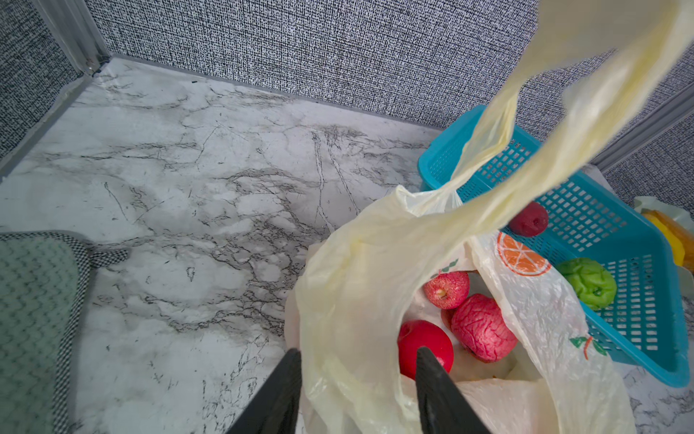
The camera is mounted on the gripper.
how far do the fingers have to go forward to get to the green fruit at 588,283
approximately 0.219 metres
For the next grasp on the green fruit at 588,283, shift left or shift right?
right
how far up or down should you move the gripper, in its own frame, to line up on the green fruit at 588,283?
down 0.151 metres
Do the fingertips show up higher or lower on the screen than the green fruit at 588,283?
lower
